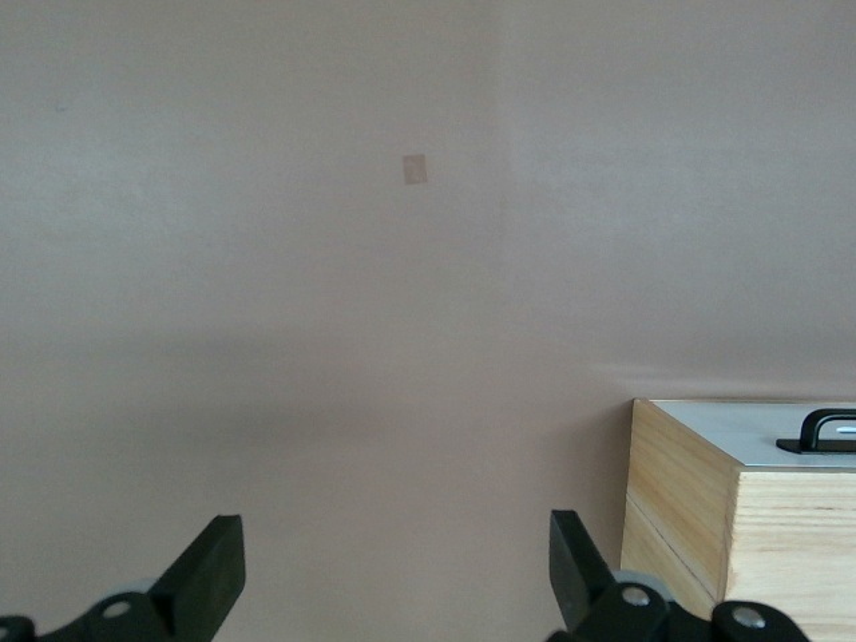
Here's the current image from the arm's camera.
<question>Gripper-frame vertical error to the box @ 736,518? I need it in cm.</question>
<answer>10.0 cm down</answer>
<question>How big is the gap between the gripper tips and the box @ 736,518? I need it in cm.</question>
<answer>approx. 33.5 cm</answer>
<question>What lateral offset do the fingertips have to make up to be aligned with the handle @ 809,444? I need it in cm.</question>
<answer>32.2 cm to the right</answer>
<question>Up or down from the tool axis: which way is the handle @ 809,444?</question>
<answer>down</answer>
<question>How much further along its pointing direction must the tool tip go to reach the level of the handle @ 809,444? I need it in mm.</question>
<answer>approx. 256 mm</answer>
